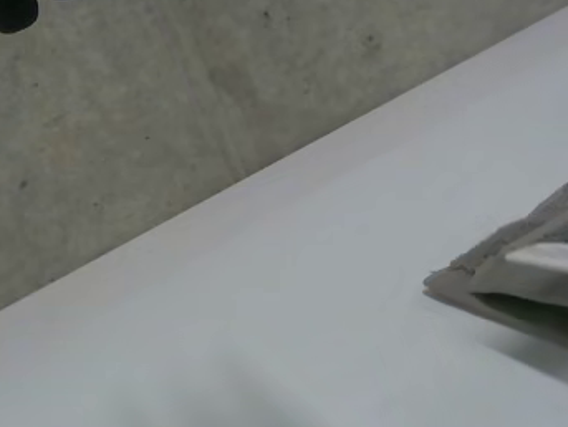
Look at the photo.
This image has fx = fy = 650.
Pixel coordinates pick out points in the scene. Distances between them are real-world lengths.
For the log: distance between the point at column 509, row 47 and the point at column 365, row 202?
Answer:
41.7 cm.
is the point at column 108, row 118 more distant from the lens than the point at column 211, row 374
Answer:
Yep.
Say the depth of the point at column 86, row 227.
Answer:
65.3 cm.
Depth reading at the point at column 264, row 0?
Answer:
70.2 cm.
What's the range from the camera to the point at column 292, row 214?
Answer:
52.9 cm.
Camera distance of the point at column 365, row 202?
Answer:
48.4 cm.
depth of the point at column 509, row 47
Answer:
78.6 cm.
